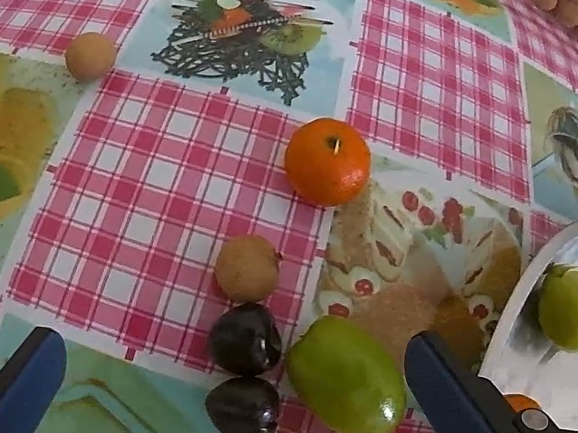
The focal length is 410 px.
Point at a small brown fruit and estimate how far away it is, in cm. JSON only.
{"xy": [249, 263], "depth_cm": 15.3}
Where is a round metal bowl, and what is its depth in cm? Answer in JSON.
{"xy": [552, 380], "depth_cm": 16.3}
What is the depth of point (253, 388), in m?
0.139
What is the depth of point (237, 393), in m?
0.138
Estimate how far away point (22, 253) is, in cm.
16.7
